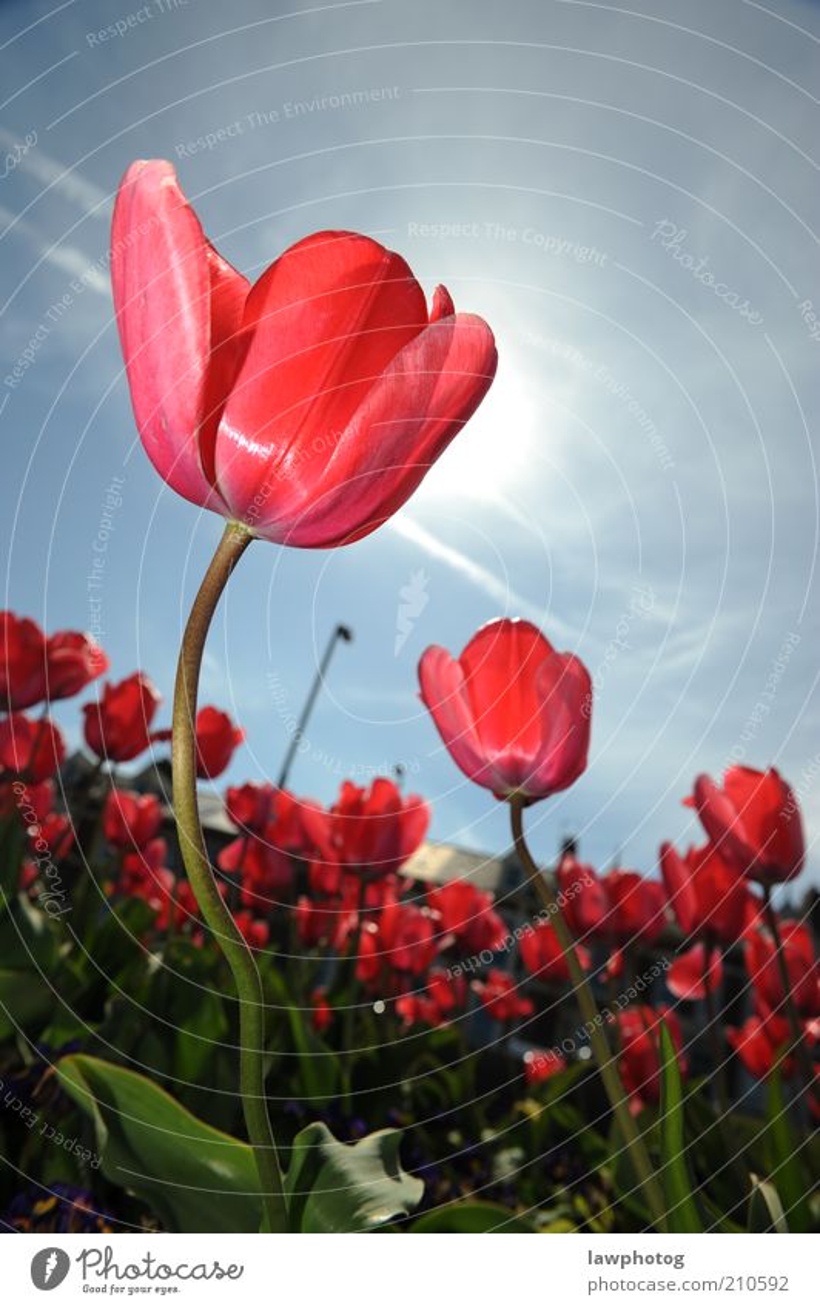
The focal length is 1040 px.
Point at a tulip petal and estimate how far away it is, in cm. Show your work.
Position in the image: (170, 319)
Opposite edges: (154, 159), (188, 498)
Size in pixels = sqrt((188 - 154)^2 + (498 - 159)^2) = 341 px
True size: about 7.2 cm
Distance from the camera = focal length * true size / size in pixels = 1040 * 7.2 / 341 = 22.0 cm
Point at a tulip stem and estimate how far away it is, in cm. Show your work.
Position in the image: (208, 881)
Opposite edges: (227, 529), (270, 1226)
Size in pixels = sqrt((270 - 227)^2 + (1226 - 529)^2) = 698 px
True size: about 14.0 cm
Distance from the camera = focal length * true size / size in pixels = 1040 * 14.0 / 698 = 20.9 cm
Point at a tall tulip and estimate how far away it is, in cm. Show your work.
Position in the image: (281, 446)
Opposite edges: (273, 1224), (296, 245)
Size in pixels = sqrt((296 - 273)^2 + (1224 - 245)^2) = 979 px
True size: about 20.9 cm
Distance from the camera = focal length * true size / size in pixels = 1040 * 20.9 / 979 = 22.2 cm
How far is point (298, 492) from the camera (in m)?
0.23
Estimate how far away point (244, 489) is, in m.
0.23
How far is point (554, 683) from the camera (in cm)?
29.7
